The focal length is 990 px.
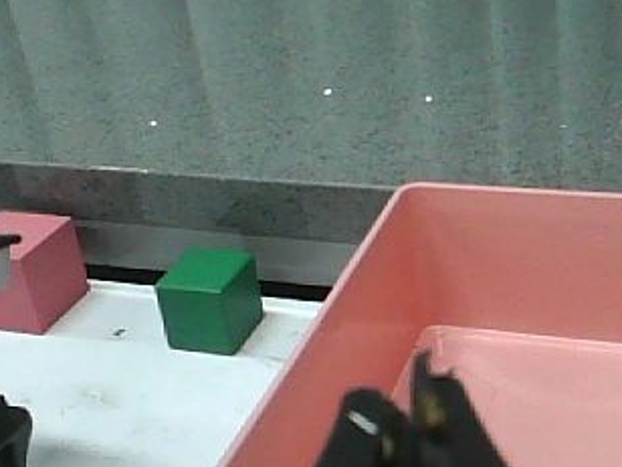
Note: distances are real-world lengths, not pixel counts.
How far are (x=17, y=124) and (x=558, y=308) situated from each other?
1.475 ft

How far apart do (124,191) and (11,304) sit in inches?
4.18

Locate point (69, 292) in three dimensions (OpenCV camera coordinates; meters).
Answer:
(-0.171, 0.041, 0.728)

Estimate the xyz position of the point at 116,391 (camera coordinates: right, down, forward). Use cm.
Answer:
(-12.0, 9.7, 63.5)

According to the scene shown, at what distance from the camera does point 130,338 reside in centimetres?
68.6

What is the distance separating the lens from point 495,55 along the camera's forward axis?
32.62 inches

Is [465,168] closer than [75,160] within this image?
Yes

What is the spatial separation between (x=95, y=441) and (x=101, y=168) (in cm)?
19.9

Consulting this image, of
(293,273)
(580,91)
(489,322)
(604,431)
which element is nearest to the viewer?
(604,431)

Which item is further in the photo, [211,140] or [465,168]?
[211,140]

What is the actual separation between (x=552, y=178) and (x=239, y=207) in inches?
8.27

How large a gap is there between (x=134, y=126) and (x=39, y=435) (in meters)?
0.261

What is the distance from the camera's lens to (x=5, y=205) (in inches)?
29.89

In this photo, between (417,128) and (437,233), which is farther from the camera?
(417,128)

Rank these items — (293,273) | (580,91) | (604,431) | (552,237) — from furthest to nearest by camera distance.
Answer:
(580,91) → (293,273) → (552,237) → (604,431)

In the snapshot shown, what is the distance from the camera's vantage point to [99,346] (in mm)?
680

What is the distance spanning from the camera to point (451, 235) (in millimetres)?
606

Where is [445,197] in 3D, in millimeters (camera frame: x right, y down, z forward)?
(81, -22, 595)

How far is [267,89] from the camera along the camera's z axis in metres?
0.811

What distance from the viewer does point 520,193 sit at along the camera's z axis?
0.576 metres

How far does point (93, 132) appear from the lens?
0.770 metres

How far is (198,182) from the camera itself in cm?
67.9

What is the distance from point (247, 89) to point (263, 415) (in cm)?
42.8
